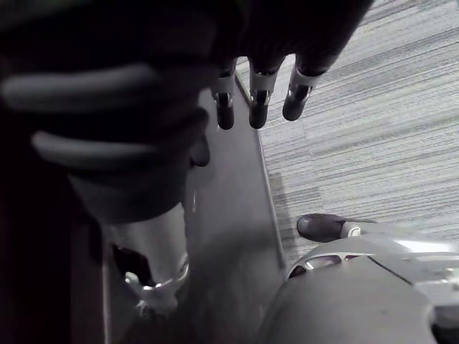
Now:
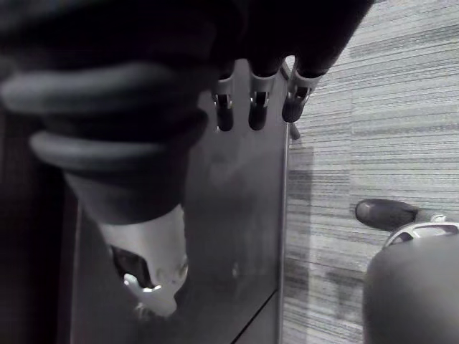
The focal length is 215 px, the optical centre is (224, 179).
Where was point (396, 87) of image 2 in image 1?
[336, 111]
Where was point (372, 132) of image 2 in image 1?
[328, 150]
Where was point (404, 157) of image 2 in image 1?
[360, 167]
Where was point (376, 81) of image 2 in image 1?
[318, 108]
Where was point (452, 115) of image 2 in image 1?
[387, 126]
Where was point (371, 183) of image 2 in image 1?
[340, 195]
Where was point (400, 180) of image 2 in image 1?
[364, 188]
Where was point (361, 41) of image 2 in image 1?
hidden
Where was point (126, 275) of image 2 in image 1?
on the gripper
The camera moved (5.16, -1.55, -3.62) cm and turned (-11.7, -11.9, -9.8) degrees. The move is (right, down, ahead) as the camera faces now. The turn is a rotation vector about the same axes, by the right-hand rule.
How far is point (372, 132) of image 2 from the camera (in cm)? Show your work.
In image 1: (328, 150)
Lens distortion: small
Corrected for the turn = (328, 150) rotated by (11.7, 11.9, 9.8) degrees = (405, 122)
Disparity in x = 405 - 372 = 33 px
Pixels from centre = 405 - 224 = 181 px
Depth = (focal length * move right - pixels from centre * move ahead) / disparity = (215 * 5.16 - 181 * (-3.62)) / 33 = (1109.4 - (-655.22)) / 33 = 1764.62 / 33 = 53.5 cm
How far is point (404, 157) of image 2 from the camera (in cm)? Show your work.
In image 1: (360, 167)
Lens distortion: small
Corrected for the turn = (360, 167) rotated by (11.7, 11.9, 9.8) degrees = (442, 149)
Disparity in x = 442 - 404 = 38 px
Pixels from centre = 442 - 224 = 218 px
Depth = (focal length * move right - pixels from centre * move ahead) / disparity = (215 * 5.16 - 218 * (-3.62)) / 38 = (1109.4 - (-789.16)) / 38 = 1898.56 / 38 = 50.0 cm
